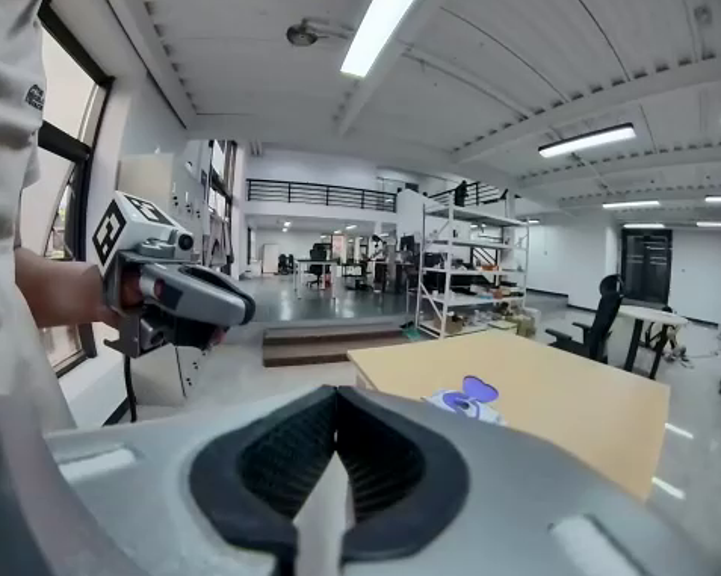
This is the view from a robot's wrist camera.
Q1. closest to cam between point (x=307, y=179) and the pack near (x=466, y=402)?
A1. The pack near (x=466, y=402)

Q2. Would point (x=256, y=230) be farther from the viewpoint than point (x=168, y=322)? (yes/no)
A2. Yes

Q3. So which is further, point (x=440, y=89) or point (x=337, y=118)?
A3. Point (x=337, y=118)

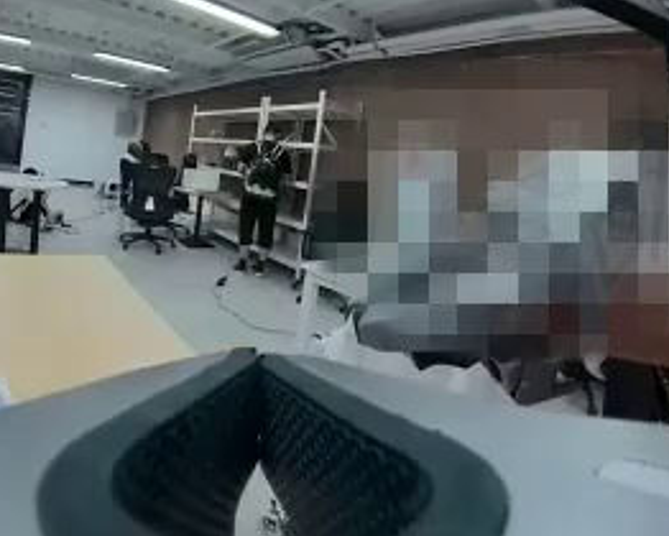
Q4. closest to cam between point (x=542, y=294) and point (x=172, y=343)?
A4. Point (x=542, y=294)

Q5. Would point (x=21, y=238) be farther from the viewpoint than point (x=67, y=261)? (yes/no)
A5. Yes

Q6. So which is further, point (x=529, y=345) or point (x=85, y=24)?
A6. Point (x=85, y=24)

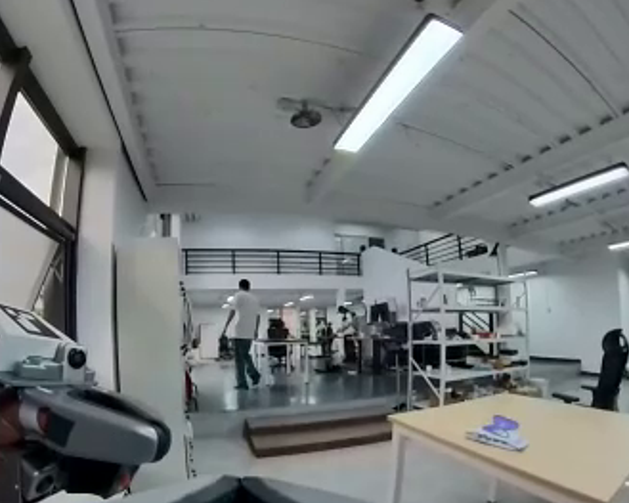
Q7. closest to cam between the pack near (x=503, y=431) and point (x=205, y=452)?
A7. The pack near (x=503, y=431)

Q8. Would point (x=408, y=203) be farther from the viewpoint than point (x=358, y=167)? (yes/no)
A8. Yes

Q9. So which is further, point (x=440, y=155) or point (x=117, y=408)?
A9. Point (x=440, y=155)

